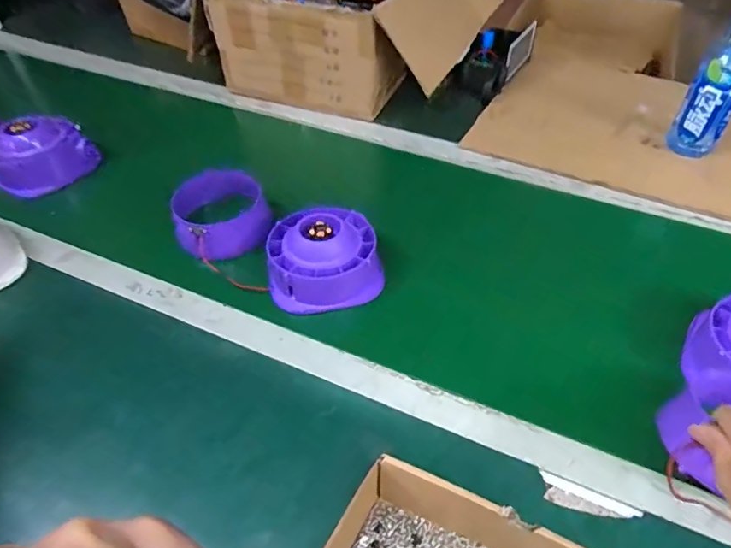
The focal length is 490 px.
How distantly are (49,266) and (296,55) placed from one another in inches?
18.73

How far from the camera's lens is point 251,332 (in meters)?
0.55

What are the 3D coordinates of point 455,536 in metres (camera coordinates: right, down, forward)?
(0.073, 0.214, 0.383)

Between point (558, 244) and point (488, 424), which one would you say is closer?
point (488, 424)

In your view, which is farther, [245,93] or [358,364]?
[245,93]

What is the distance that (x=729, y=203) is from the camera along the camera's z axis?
0.68m

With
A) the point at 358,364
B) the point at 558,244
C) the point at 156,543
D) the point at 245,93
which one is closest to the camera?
the point at 156,543

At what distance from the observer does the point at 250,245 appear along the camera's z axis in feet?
2.17

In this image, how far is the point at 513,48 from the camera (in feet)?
2.84

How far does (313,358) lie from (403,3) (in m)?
0.58

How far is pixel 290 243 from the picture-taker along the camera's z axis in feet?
1.94

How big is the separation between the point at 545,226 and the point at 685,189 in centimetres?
22.0

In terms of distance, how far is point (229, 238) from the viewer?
632mm

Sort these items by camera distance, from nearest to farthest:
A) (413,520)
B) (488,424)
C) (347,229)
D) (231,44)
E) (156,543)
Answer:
(156,543) < (413,520) < (488,424) < (347,229) < (231,44)

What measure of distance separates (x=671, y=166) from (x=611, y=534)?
0.59 m

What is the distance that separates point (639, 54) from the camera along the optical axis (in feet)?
4.56

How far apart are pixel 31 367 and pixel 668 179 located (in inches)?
35.88

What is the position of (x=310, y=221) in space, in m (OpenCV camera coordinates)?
(-0.063, -0.060, 0.587)

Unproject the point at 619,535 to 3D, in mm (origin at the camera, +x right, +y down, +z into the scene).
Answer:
(212, 218, 384)

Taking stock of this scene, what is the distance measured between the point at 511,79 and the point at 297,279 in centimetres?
60.2

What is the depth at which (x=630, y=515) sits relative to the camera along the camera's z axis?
1.282 feet

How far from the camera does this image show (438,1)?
2.812 ft

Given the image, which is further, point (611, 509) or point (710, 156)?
point (710, 156)
